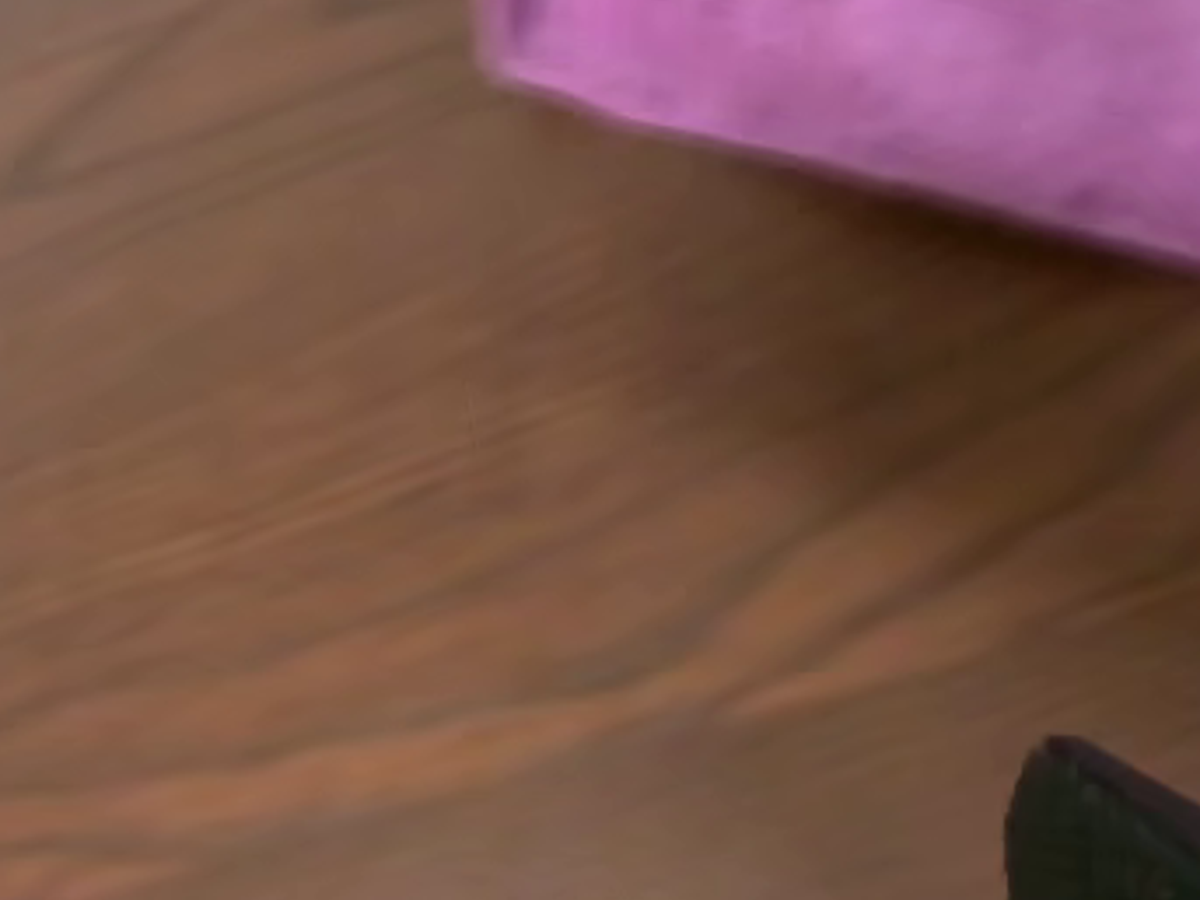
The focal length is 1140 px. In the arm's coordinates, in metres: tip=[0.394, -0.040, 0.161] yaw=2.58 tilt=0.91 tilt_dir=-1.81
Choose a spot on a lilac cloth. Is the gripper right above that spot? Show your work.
Lilac cloth: at (1166, 8)
Going straight down, the gripper lands at: (759, 874)
Offset right in the image ≈ 0.109 m
Offset up in the image ≈ 0.175 m
Image right, in the arm's axes = (cos(yaw), sin(yaw)) = (cos(2.58), sin(2.58)) = (-0.846, 0.533)
Image up, in the arm's axes = (-sin(yaw), cos(yaw)) = (-0.533, -0.846)
Move = offset right × image right + offset up × image up = 0.109 × (-0.846, 0.533) + 0.175 × (-0.533, -0.846) = (-0.185, -0.090) m
Target = tip + move = (0.394, -0.040) + (-0.185, -0.090) = (0.209, -0.130) m
Length of the move = √((-0.185)² + (-0.090)²) = 0.206 m
Lined up (within 0.02 m)? 0.206 ≥ 0.02, so no
